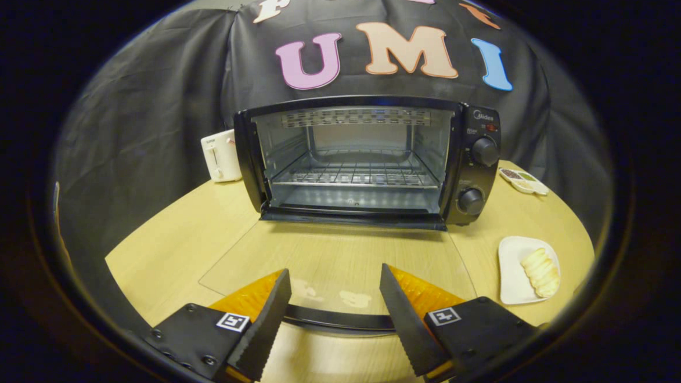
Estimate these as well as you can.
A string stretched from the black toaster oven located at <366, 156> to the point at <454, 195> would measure 0.257 metres.
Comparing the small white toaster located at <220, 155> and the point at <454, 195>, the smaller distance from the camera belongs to the point at <454, 195>.
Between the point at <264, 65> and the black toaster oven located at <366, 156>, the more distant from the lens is the point at <264, 65>.
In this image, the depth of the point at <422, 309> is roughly 0.074 metres.
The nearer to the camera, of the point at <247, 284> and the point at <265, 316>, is the point at <265, 316>.
